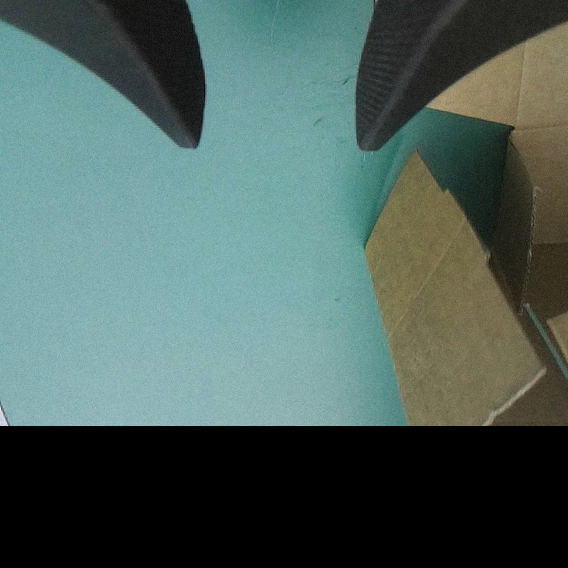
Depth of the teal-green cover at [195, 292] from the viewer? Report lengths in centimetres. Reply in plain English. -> 38.5 cm or so.
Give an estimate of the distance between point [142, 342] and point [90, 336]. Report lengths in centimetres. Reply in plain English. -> It comes to 4.8 cm.
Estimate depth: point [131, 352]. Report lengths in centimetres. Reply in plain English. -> It's 41.9 cm away.
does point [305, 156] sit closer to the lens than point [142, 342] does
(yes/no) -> Yes
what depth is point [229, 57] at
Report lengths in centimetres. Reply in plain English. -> 29.6 cm.
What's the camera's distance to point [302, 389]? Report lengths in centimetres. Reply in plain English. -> Around 43.8 cm.
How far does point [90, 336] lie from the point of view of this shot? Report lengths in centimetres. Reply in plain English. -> Looks like 41.1 cm.
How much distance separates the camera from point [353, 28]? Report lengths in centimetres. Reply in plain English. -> Roughly 28.6 cm from the viewpoint.
